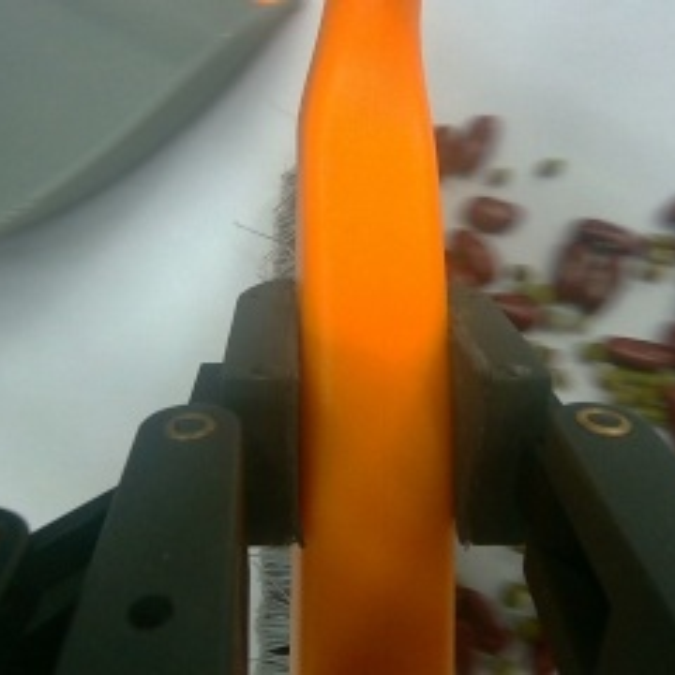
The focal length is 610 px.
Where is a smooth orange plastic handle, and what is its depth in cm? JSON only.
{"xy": [375, 597], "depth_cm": 7.7}
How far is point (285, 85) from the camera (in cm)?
17.1
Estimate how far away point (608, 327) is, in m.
0.139
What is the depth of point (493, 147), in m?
0.154
